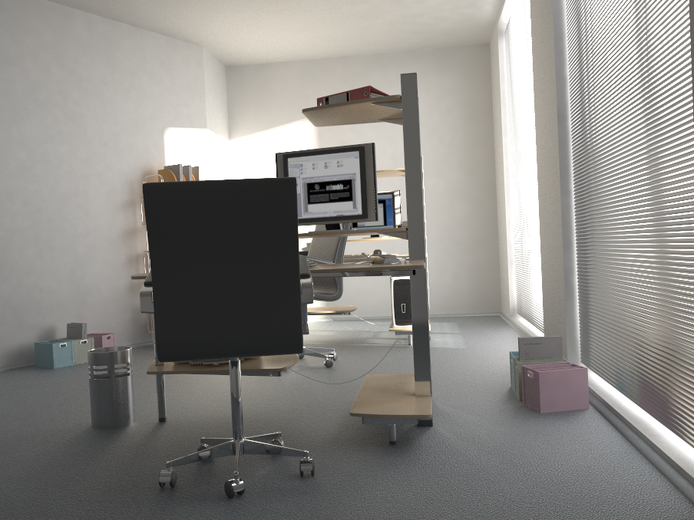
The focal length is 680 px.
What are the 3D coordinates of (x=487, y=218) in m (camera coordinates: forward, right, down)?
(7.56, 1.55, -0.46)

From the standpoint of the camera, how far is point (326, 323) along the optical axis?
753 centimetres

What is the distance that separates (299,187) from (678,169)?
172cm

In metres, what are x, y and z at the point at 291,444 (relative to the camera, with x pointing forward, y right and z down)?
(2.84, -0.23, 0.77)

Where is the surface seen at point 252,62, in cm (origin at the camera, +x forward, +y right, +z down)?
(775, -108, -225)

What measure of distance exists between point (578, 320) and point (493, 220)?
3.68m

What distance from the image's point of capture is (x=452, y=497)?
217 centimetres

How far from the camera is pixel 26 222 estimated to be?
538 cm

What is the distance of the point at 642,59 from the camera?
2.63 m

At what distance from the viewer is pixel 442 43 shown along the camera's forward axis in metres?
7.43

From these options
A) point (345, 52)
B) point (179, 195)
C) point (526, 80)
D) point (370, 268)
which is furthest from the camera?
point (345, 52)

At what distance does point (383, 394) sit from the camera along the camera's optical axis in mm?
3088

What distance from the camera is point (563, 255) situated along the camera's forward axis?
13.1ft

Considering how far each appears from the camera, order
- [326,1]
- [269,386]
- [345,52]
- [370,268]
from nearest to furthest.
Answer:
[370,268] → [269,386] → [326,1] → [345,52]

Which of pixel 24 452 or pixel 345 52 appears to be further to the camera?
pixel 345 52

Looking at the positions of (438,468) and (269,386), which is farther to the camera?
(269,386)

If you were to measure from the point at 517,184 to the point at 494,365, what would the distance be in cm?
237

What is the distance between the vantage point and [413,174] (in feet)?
9.87

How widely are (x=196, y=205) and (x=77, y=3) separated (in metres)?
4.45

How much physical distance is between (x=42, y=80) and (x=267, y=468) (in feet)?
14.3

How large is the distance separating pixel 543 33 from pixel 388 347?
102 inches

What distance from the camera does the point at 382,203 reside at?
6.07m

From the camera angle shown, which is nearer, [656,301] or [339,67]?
[656,301]
